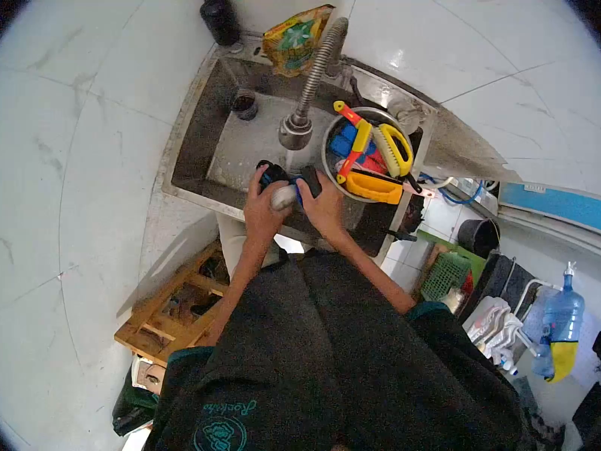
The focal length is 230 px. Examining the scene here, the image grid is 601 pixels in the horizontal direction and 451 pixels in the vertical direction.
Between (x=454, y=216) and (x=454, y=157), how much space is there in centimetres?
67.1

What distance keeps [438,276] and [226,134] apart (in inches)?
49.81

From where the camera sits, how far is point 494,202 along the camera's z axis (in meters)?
1.11

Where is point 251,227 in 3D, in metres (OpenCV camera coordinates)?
(-0.095, 0.004, 0.443)

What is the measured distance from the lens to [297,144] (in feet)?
1.06

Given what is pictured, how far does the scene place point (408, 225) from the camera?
1.25m

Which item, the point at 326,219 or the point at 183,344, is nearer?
the point at 326,219

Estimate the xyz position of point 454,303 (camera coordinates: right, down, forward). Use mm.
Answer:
(621, 306, 736)

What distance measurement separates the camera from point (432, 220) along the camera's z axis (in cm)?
129.9

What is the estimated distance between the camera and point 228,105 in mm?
584

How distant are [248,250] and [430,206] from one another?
4.118ft

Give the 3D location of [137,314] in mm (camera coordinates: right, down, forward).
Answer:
(-476, 256, 514)

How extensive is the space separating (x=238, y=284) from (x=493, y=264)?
92.0 centimetres

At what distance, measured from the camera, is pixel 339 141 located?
0.48 meters

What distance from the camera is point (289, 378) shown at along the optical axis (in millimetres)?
317

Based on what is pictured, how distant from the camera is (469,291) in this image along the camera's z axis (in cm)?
71.2

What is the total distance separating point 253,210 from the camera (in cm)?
44.3

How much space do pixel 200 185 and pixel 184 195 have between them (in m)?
0.13

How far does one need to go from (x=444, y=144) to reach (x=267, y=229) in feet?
2.34
